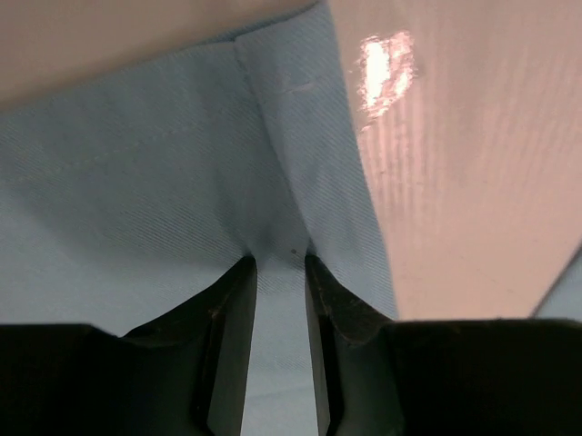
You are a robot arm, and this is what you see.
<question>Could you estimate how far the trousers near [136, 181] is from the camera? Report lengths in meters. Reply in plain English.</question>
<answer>About 0.120 metres from the camera.</answer>
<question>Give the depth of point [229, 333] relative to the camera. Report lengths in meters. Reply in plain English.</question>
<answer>It's 0.088 metres away.</answer>
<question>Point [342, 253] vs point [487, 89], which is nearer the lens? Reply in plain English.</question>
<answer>That's point [487, 89].</answer>
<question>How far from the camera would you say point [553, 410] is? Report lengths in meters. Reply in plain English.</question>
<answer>Estimated at 0.029 metres.</answer>
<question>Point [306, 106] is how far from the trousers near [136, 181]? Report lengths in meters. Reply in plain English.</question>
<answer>Approximately 0.062 metres.</answer>
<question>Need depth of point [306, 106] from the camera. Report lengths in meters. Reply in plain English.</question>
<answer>Around 0.109 metres.</answer>
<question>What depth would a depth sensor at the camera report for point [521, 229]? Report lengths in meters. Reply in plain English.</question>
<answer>0.149 metres, roughly.</answer>
